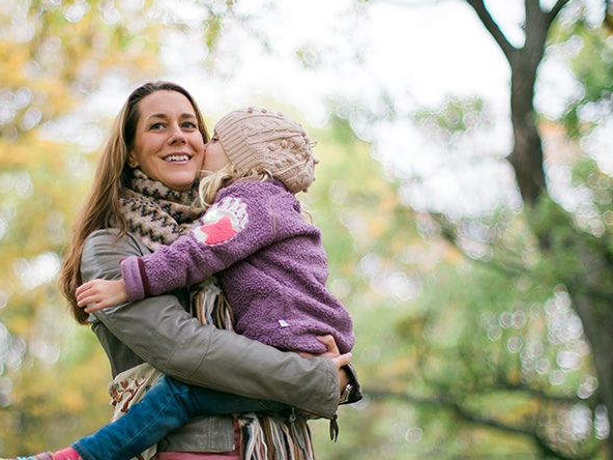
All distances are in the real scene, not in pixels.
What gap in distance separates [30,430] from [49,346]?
2.47 m

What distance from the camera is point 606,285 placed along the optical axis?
4.93 m

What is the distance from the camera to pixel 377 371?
1168 centimetres

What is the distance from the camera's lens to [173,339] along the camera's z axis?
1.45 meters

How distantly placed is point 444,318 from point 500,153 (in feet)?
6.39

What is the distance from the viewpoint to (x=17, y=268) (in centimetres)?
882

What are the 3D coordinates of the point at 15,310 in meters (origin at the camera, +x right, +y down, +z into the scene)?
(-3.67, 1.01, 9.04)

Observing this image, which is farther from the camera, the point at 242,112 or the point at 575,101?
the point at 575,101

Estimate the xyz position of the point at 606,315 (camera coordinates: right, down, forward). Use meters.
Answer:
(1.97, 0.57, 5.05)

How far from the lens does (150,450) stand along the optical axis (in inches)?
58.1

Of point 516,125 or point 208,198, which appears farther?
point 516,125

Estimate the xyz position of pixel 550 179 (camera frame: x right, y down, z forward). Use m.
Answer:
(1.78, -0.36, 5.63)

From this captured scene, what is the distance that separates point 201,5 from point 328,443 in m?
10.1

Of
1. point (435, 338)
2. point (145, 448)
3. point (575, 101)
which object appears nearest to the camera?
point (145, 448)

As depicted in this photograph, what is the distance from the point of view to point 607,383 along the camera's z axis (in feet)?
17.3

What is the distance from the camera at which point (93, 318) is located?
162 cm

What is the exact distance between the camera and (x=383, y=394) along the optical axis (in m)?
6.70

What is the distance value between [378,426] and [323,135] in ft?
26.9

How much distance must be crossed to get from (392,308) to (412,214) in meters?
4.75

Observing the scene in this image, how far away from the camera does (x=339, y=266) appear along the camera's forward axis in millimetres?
8966

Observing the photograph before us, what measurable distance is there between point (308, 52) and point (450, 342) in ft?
12.7

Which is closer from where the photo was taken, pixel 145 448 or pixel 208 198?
pixel 145 448

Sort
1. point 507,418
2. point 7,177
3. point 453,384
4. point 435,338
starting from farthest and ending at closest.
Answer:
point 507,418
point 7,177
point 435,338
point 453,384
